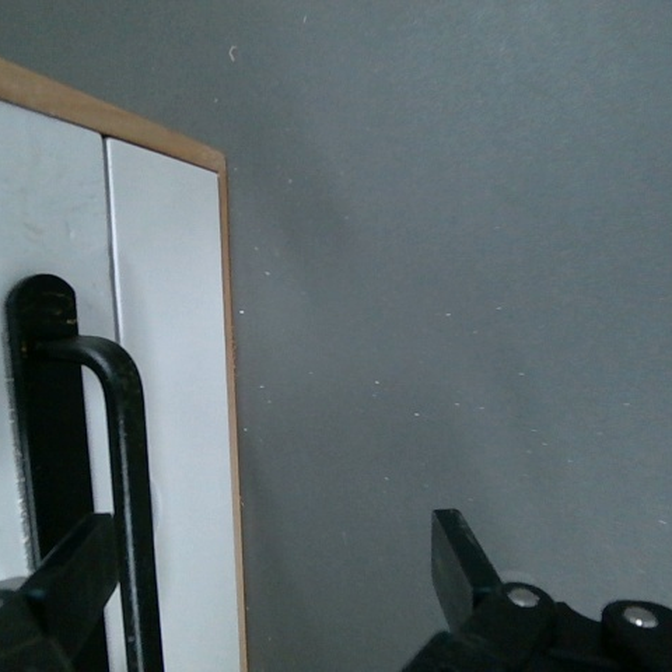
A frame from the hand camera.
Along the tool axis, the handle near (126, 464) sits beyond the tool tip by 0.012 m.
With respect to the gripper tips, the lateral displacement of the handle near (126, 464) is 0.048 m to the left.
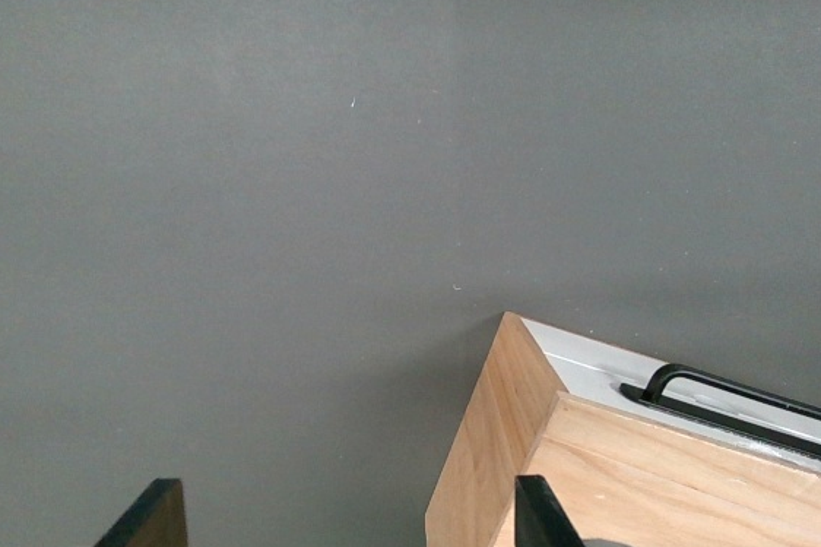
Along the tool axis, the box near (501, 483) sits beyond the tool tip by 0.259 m.
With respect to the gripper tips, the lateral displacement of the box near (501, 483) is 0.097 m to the right.
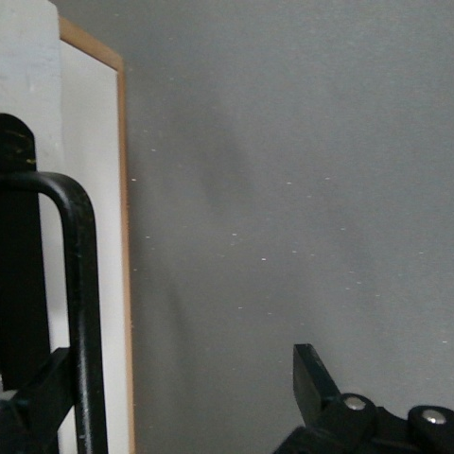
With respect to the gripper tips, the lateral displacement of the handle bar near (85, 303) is 0.034 m to the left.
